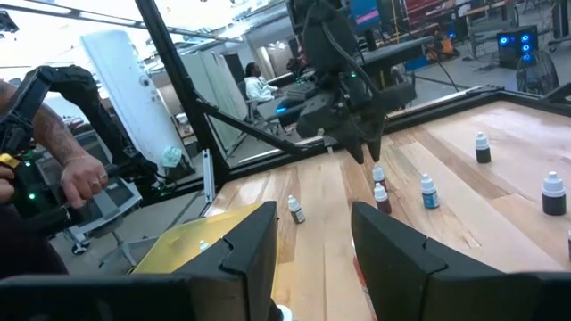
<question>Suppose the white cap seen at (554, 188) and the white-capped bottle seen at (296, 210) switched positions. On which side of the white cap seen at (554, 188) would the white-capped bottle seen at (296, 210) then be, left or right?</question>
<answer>right</answer>
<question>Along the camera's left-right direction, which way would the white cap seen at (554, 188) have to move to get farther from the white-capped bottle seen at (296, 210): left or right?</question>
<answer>right</answer>
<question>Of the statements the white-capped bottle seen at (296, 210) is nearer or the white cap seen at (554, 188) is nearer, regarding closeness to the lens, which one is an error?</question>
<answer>the white-capped bottle is nearer</answer>
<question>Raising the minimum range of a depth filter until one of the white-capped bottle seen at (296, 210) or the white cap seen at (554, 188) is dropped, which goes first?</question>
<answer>the white cap</answer>
